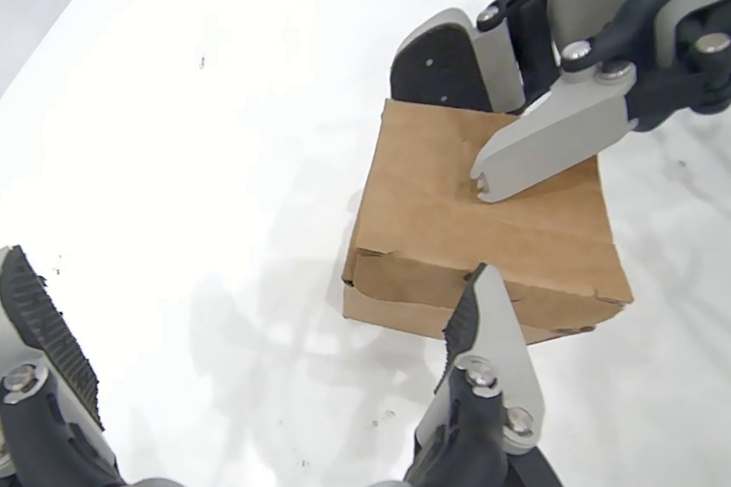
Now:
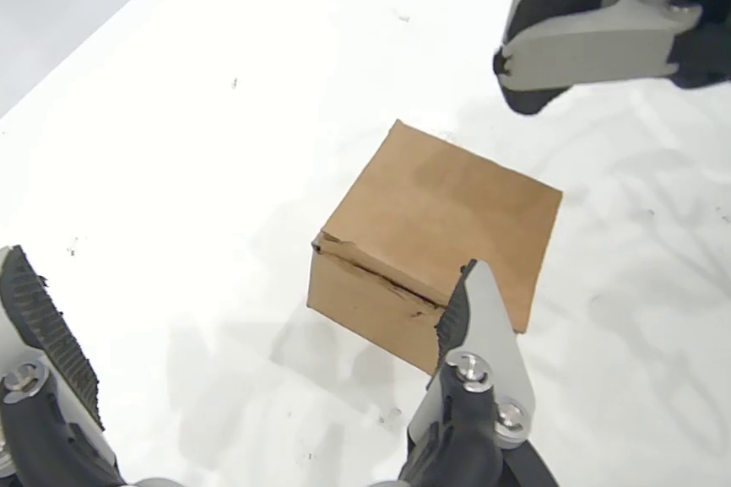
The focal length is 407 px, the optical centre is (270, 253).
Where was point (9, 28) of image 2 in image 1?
[2, 6]
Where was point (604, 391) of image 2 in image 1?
[627, 371]
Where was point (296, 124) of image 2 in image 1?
[278, 99]
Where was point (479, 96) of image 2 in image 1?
hidden
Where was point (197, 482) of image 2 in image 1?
out of view
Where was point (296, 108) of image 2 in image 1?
[277, 80]
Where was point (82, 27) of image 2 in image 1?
out of view
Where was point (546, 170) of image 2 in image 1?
hidden
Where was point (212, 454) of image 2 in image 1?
[217, 460]
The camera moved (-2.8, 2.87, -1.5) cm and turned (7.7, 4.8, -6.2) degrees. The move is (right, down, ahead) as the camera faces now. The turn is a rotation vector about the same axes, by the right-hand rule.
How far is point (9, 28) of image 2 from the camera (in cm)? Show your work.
Same point in image 1: (2, 6)
Lens distortion: too large to triangulate
Estimated depth ≈ 141.3 cm
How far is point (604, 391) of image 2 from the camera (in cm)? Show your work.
Same point in image 1: (627, 371)
Lens distortion: too large to triangulate
Estimated depth ≈ 21.2 cm
